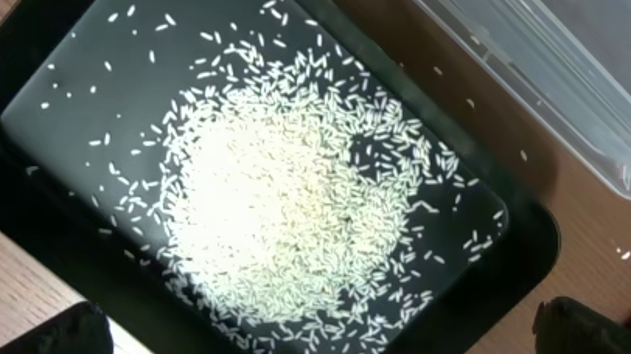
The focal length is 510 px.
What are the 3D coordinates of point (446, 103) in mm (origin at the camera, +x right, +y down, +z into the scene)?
(71, -40, 271)

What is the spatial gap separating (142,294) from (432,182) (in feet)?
0.571

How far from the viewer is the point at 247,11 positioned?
0.256 m

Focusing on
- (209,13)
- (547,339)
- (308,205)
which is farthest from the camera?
(308,205)

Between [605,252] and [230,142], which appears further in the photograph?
[605,252]

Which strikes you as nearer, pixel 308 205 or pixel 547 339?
pixel 547 339

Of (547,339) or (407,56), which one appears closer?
(547,339)

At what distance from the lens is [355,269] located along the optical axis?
29.1 centimetres

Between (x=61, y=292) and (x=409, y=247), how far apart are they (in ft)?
0.667

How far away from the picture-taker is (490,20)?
25.6cm

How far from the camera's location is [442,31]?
261 mm

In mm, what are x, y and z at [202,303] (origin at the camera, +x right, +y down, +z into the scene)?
(-65, 73, 296)

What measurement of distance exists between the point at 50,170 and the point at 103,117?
1.70 inches

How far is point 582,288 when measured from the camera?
299 millimetres

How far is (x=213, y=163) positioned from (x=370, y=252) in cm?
10.1

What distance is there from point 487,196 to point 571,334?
0.669 ft

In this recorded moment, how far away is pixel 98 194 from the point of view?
0.918 feet

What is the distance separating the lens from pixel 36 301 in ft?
0.979

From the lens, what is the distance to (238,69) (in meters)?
0.263

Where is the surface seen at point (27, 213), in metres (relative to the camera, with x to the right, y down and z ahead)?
(-0.153, 0.019, 0.268)

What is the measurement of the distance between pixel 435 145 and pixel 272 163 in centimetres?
8.9

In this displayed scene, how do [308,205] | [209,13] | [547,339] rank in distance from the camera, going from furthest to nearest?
1. [308,205]
2. [209,13]
3. [547,339]

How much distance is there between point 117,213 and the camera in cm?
28.2
